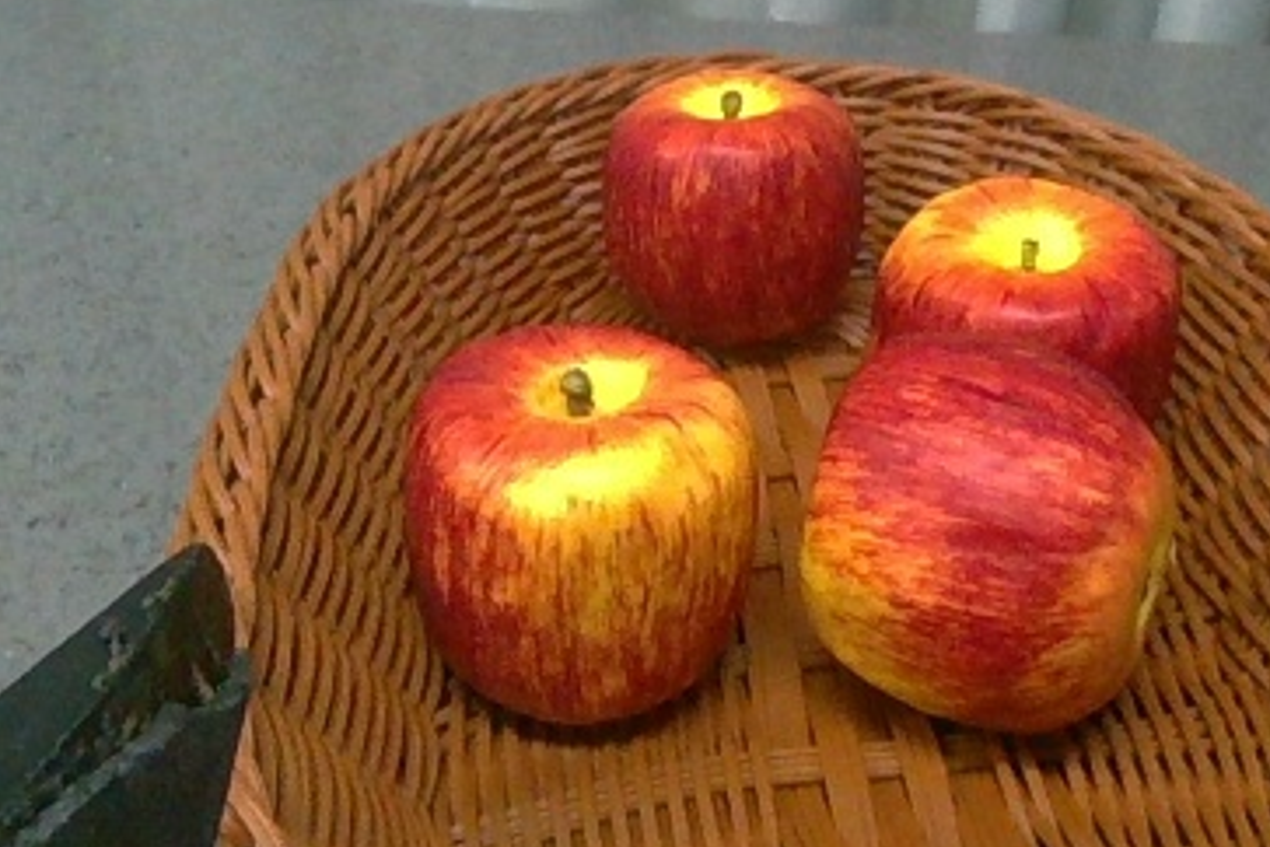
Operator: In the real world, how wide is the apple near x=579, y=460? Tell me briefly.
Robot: About 2.4 inches.
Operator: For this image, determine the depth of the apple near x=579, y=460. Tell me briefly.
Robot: Around 9.4 inches.
